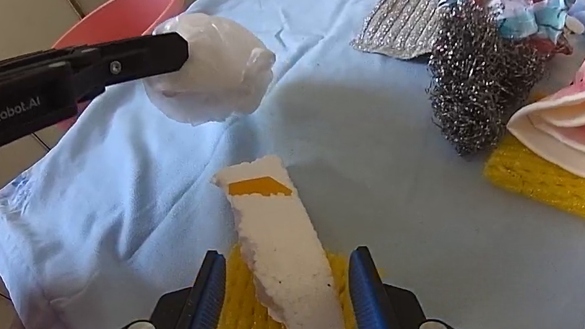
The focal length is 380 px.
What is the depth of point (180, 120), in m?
0.192
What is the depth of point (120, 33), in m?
0.478
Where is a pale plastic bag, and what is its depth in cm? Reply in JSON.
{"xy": [224, 77], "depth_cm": 17.0}
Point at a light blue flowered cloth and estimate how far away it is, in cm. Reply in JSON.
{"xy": [76, 223], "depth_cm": 21.6}
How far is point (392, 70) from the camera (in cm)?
21.4
